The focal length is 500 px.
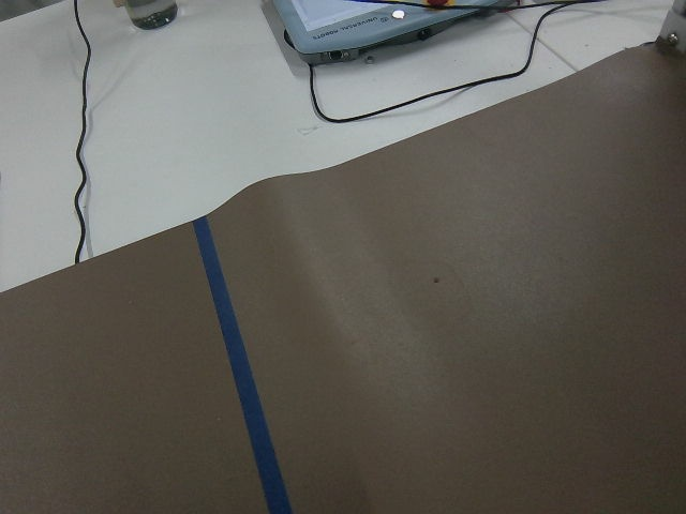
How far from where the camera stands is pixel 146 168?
54.5 cm

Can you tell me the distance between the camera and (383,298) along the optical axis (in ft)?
0.94

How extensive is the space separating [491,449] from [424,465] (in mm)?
32

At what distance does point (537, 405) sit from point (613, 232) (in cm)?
11.8

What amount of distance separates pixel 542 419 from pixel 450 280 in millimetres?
89

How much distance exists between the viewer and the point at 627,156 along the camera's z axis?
0.32 metres

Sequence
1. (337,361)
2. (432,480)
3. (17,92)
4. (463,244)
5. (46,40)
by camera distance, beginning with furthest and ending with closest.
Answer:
(46,40) → (17,92) → (463,244) → (337,361) → (432,480)

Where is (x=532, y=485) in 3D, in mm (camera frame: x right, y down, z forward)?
(84, 100, 221)

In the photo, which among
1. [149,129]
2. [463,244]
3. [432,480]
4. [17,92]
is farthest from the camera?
[17,92]

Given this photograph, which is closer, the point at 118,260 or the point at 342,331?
the point at 342,331

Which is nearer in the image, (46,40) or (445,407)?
(445,407)

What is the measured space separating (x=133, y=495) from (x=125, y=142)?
1.449 ft

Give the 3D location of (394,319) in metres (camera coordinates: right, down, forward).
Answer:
(0.029, 0.033, 0.279)

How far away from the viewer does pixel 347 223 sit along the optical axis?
32.4 centimetres

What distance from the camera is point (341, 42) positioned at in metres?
0.58

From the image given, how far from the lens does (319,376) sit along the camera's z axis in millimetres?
266

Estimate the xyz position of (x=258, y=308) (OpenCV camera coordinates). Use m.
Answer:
(-0.050, 0.029, 0.296)

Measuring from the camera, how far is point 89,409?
0.27m

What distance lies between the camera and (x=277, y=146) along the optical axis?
53.5cm

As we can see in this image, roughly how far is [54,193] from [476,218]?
0.46 metres

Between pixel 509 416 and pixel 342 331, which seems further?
pixel 342 331

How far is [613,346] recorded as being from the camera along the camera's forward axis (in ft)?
0.83

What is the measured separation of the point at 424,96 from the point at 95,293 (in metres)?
0.39
